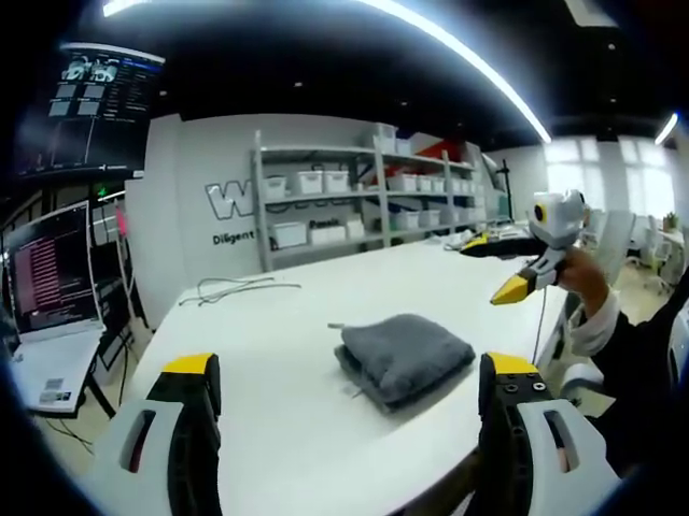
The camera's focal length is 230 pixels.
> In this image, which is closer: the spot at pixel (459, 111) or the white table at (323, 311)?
The white table at (323, 311)
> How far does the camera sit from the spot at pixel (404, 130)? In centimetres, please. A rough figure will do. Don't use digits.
Four hundred thirty-six centimetres
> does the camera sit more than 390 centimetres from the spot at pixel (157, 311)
No
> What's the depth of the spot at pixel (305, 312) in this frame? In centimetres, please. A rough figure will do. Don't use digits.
Sixty-four centimetres
